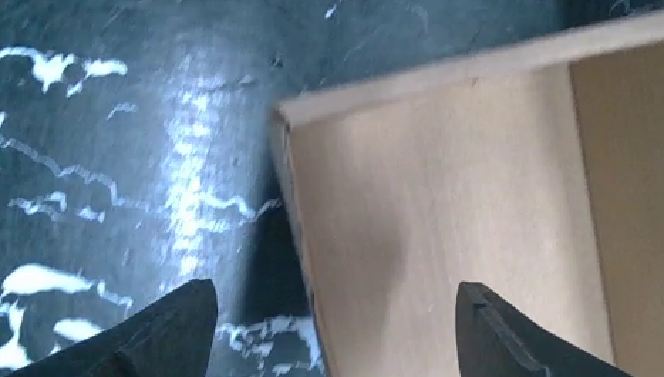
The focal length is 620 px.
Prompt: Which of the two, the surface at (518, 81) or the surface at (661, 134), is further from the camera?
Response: surface at (518, 81)

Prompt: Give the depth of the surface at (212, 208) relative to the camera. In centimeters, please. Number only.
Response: 18.8

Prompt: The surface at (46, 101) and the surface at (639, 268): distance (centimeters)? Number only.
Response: 17.6

